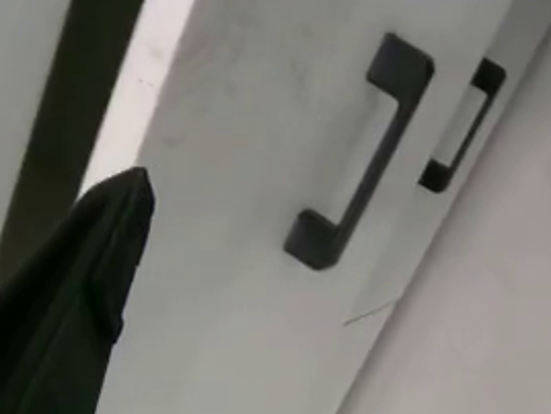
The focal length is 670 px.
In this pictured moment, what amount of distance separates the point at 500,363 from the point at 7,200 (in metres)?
0.572

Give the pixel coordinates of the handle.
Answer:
(381, 169)

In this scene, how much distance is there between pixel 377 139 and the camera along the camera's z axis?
1.071ft

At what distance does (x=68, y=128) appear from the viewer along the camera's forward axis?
0.205 meters

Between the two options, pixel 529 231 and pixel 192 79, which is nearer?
pixel 192 79

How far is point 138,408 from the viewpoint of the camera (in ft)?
1.030

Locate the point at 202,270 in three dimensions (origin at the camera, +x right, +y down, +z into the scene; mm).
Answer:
(-29, 27, 286)

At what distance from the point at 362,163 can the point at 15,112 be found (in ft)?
0.585

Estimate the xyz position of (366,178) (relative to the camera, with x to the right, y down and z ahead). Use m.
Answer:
(0.040, -0.012, 0.287)

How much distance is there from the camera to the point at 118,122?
0.214 m

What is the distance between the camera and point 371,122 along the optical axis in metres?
0.314

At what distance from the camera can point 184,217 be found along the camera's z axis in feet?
0.850

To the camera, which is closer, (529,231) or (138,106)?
(138,106)

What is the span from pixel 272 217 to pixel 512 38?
9.14 inches

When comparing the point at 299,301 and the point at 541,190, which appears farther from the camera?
the point at 541,190

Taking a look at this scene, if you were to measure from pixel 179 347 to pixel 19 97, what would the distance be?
5.93 inches

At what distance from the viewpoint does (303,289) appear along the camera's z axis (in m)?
0.360

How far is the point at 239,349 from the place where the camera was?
1.132 ft
